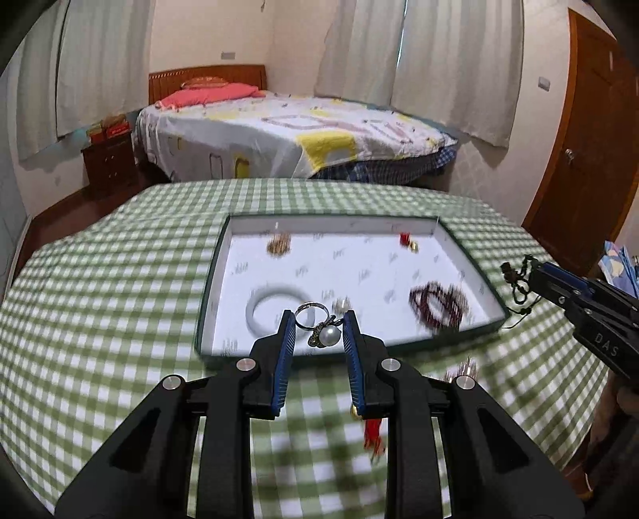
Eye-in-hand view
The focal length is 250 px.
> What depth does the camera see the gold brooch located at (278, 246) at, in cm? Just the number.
32.9
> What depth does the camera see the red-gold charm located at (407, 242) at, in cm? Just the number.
35.9
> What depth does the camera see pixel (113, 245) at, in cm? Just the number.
29.5
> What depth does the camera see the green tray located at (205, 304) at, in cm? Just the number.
20.7
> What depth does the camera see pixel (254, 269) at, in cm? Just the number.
29.3
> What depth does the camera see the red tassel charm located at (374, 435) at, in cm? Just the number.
15.3
